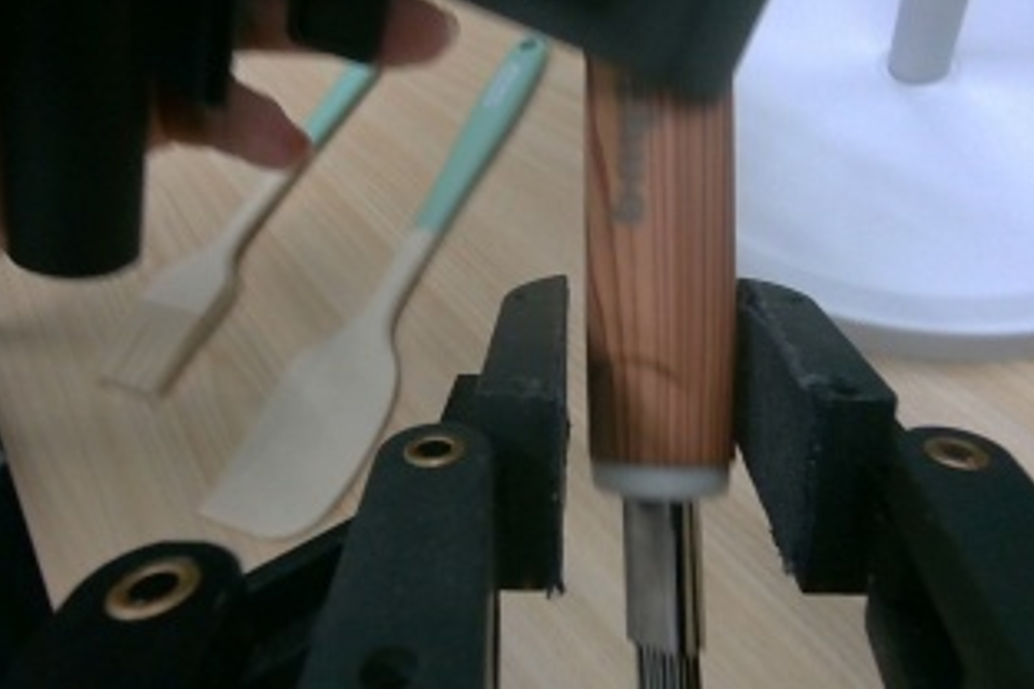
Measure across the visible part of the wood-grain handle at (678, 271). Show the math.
Actual size ≈ 1.8 cm
Edge pixels: (588, 271), (734, 271)
Size in pixels = 734 - 588 = 146 px
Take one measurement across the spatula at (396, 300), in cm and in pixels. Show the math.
Actual size ≈ 19.0 cm
Edge pixels: (253, 532), (542, 68)
Size in pixels = √((542 - 253)² + (532 - 68)²) = 547 px
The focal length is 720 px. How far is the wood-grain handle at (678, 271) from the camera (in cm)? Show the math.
Depth = focal length · actual size / size in pixels = 720 · 1.8 / 146 = 8.9 cm
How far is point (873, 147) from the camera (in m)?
0.22
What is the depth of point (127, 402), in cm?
23.0
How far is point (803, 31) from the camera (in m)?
0.26
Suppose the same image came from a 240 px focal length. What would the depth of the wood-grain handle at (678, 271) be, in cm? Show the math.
Depth = focal length · actual size / size in pixels = 240 · 1.8 / 146 = 3.0 cm
